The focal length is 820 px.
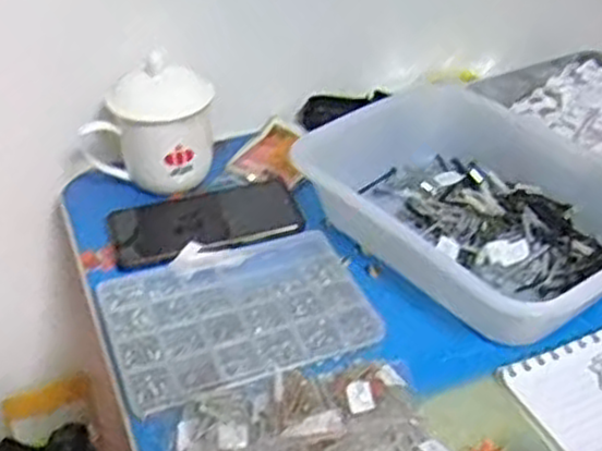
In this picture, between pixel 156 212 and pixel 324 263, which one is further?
pixel 156 212

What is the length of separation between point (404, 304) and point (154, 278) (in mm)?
201

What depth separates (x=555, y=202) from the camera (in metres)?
0.73

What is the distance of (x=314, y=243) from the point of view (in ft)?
2.30

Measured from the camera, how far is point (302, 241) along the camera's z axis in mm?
704

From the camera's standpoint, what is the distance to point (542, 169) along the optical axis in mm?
747

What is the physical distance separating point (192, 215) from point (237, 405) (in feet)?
0.90

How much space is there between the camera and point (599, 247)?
683mm

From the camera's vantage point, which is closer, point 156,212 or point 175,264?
point 175,264

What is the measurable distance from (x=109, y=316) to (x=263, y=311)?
4.56 inches

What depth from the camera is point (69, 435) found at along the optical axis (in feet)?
2.77

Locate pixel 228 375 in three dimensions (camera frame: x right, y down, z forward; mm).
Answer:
(-52, 107, 591)

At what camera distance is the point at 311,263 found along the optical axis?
679mm

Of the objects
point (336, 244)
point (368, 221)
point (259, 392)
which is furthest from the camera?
point (336, 244)

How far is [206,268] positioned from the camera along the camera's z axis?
26.87 inches

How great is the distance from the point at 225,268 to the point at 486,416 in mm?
240

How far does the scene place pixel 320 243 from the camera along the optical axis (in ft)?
2.28

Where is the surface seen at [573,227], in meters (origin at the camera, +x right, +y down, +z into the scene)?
(0.237, 0.001, 0.713)

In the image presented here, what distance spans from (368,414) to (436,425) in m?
0.06

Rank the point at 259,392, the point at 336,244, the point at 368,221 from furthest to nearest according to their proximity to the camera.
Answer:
the point at 336,244
the point at 368,221
the point at 259,392

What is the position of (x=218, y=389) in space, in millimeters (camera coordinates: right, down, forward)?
(-57, 114, 574)

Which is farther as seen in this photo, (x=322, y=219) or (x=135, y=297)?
(x=322, y=219)
